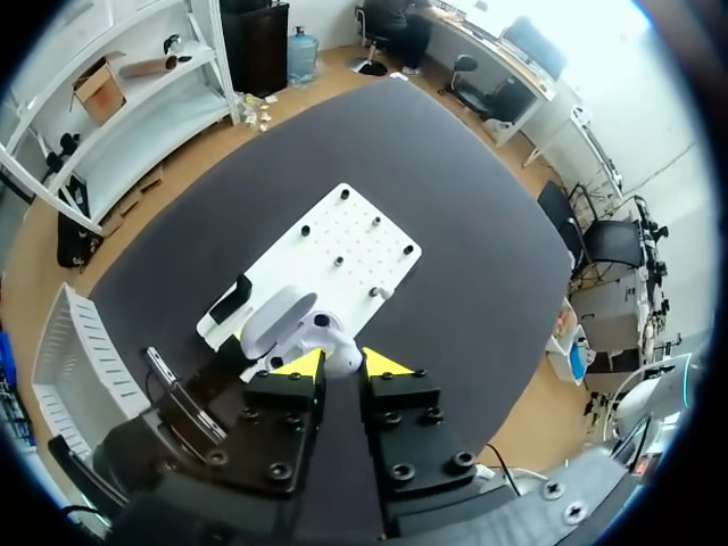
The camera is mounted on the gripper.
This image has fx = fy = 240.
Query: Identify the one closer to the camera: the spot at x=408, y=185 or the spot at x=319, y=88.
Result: spot at x=408, y=185
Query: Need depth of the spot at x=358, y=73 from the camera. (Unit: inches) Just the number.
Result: 60.2
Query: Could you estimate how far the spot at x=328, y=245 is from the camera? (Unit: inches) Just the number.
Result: 12.7
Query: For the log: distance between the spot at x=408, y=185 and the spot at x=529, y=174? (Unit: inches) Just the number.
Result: 80.0
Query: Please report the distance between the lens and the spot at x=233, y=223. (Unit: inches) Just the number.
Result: 12.3
